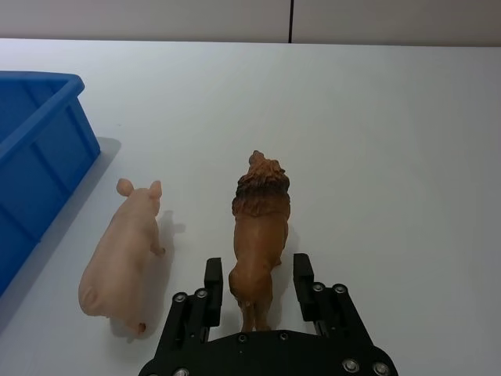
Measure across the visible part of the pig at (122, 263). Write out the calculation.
Physical size ≈ 8.3 cm
Opposite edges: (109, 317), (142, 188)
Size in pixels = √((142 - 109)² + (317 - 188)²) = 133 px
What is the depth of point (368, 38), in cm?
42.5
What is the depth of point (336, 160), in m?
0.276
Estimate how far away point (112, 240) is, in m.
0.173
